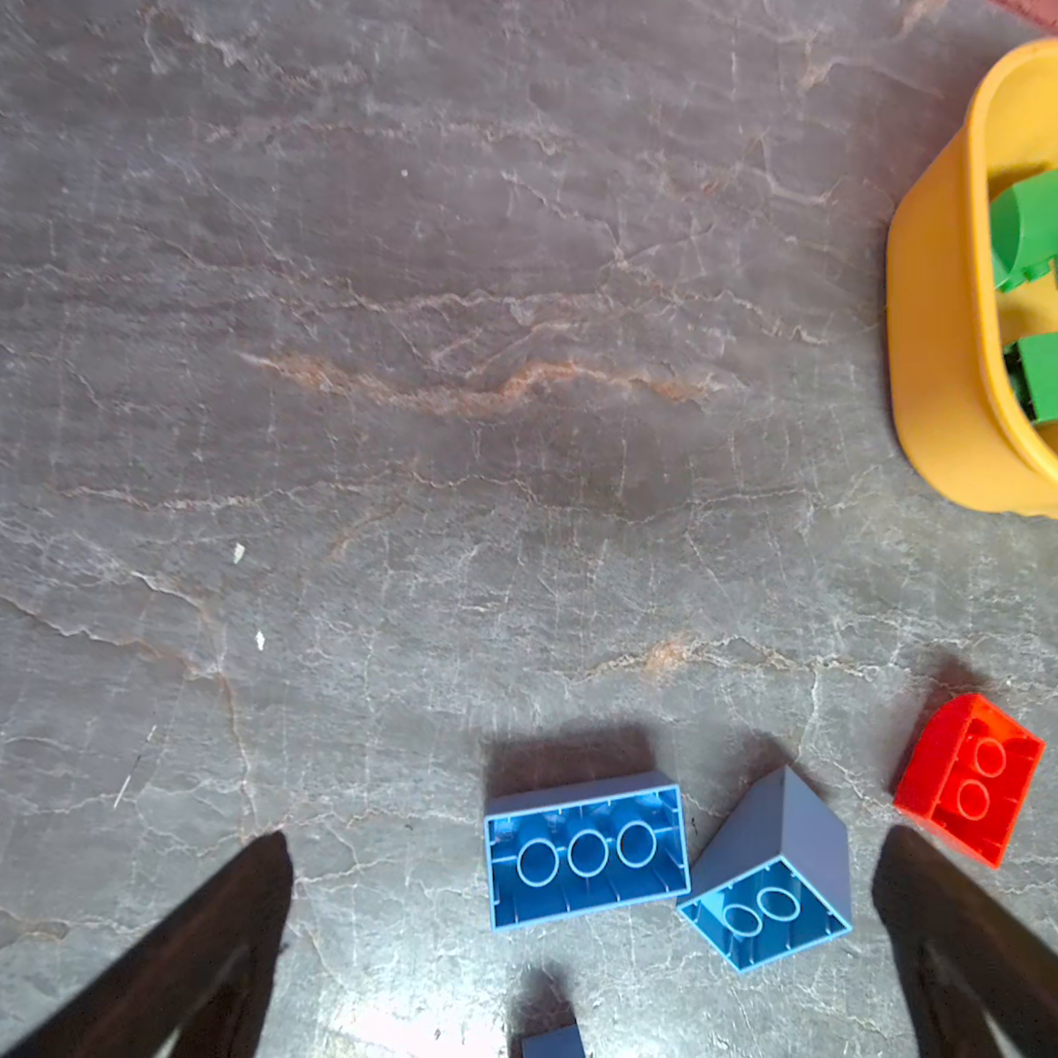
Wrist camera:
**Question:** If the arm must approach the blue brick located at x=586, y=846 from the side without crossing over the small red lego located at x=969, y=773 in the image, should it come from the left or right?
(a) left (b) right
**Answer:** (a)

**Question:** After turning the image 90 degrees counterclockwise, is the small red lego located at x=969, y=773 above or below the blue brick located at x=586, y=846?
(a) above (b) below
**Answer:** (a)

